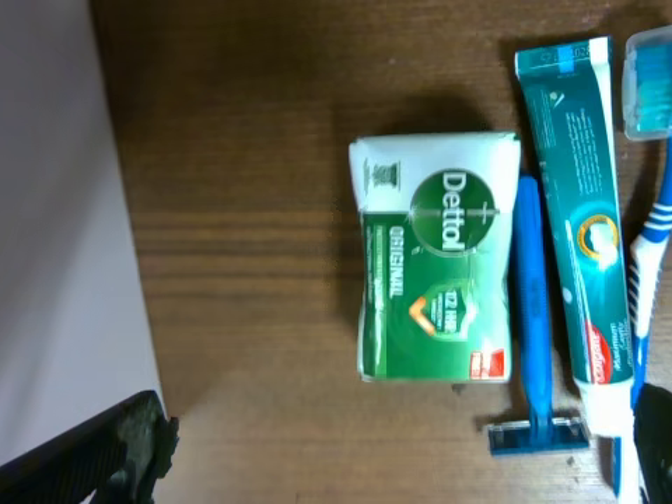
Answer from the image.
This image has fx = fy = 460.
In the end effector frame, the vertical misalignment between the approach axis and the blue ridged plastic handle @ (528, 207) is 17 mm up.
Relative to where the gripper currently aims, the toothbrush @ (664, 70) lies 93 mm to the right and 63 mm up.
To aim the arm at the teal toothpaste tube @ (562, 70), jog it 63 mm to the right and 63 mm up.
The approach-axis offset between the TCP and the teal toothpaste tube @ (562, 70) is 100 mm.
Measured along the approach axis, the fingertips are short of the toothbrush @ (664, 70) by 90 mm.
In the gripper's forward direction, the gap from the tips to the blue ridged plastic handle @ (528, 207) measures 85 mm.
